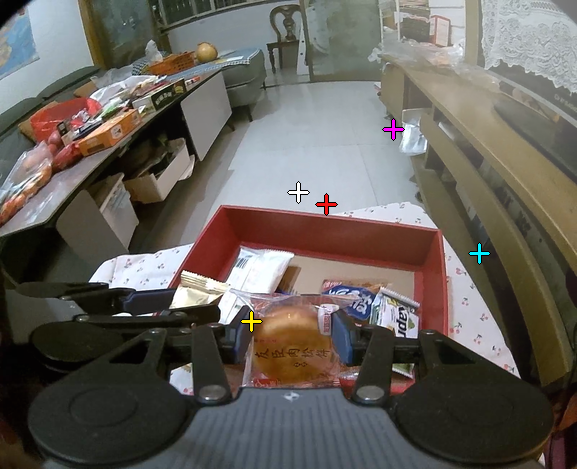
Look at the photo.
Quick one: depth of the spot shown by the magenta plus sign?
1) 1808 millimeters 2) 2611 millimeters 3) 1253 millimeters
3)

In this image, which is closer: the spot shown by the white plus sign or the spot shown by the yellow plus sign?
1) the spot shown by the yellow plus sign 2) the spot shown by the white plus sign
1)

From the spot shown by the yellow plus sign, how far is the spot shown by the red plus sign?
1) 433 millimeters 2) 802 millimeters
2)

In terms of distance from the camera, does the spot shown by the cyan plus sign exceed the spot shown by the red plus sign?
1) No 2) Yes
1)

